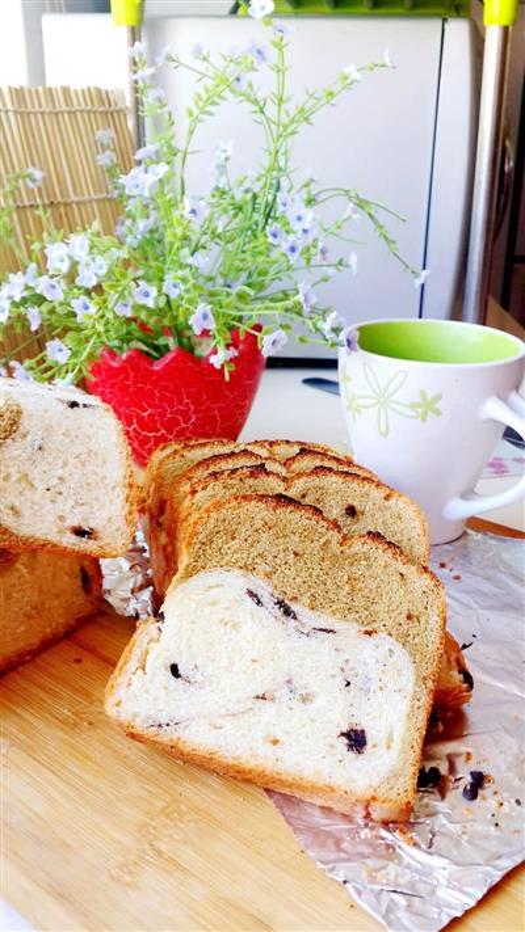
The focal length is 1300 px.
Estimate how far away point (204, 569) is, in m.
0.561
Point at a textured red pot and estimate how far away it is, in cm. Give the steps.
Position in the image: (177, 393)
Edge pixels: (92, 393), (256, 388)
Size in the image = sqrt((256 - 92)^2 + (393 - 388)^2) = 164 px
Real size ≈ 9.0 cm
Depth = focal length * real size / size in the image = 1300 * 9.0 / 164 = 71.3 cm
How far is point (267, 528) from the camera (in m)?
0.562
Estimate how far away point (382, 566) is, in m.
0.560
